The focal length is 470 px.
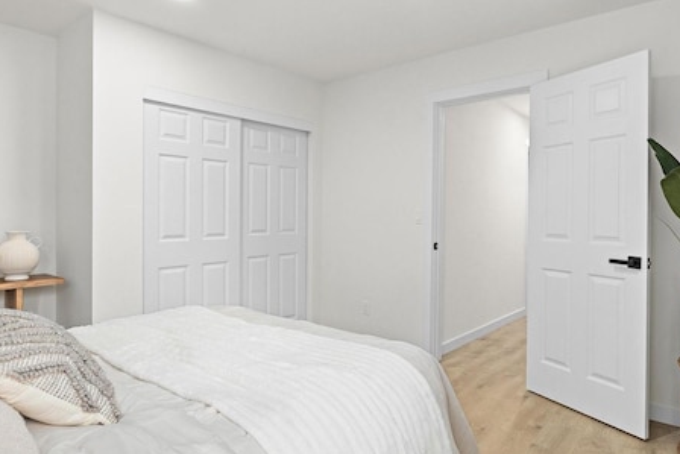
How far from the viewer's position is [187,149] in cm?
361

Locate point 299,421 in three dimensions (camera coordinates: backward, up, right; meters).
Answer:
(-1.23, -0.50, -0.10)

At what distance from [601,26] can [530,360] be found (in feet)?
7.39

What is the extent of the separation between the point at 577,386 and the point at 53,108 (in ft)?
13.2

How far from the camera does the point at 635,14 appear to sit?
2.68 m

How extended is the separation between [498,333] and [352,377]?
3847mm

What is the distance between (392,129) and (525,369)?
2.23 metres

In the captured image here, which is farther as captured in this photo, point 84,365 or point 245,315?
point 245,315

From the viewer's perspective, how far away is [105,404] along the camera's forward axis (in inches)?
50.3

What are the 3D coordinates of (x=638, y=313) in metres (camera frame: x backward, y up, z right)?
(-2.47, -0.48, 1.65)

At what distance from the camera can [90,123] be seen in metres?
3.10

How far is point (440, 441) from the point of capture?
1.53 meters

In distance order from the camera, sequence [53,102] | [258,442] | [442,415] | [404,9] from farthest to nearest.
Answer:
[53,102]
[404,9]
[442,415]
[258,442]

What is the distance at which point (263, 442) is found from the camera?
1141 millimetres

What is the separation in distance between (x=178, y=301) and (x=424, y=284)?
74.5 inches

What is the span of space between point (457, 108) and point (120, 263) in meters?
3.06

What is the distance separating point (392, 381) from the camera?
150 centimetres

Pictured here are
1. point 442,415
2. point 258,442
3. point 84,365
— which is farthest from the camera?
point 442,415

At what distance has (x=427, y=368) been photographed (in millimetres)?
1683

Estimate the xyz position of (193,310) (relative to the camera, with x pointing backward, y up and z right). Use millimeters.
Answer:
(-2457, -419, -730)

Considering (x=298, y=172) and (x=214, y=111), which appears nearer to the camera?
(x=214, y=111)

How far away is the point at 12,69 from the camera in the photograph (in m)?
3.39
